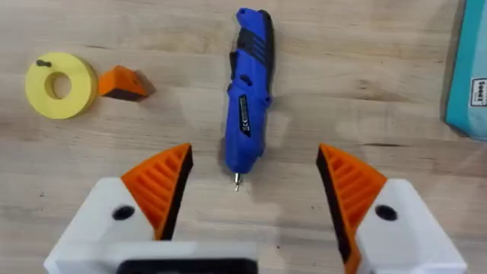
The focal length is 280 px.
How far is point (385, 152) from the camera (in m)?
0.373
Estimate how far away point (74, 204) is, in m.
0.388
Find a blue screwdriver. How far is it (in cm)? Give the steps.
Position in the image: (253, 55)
Edges: (229, 98), (270, 101)
Apparent size = √((270 - 229)² + (101 - 98)²) = 41 px
Real size ≈ 5.1 cm
Depth = focal length · real size / apparent size = 280 · 5.1 / 41 = 34.8 cm
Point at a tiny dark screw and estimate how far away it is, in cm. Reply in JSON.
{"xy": [41, 63], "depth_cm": 35.6}
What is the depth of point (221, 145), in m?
0.379
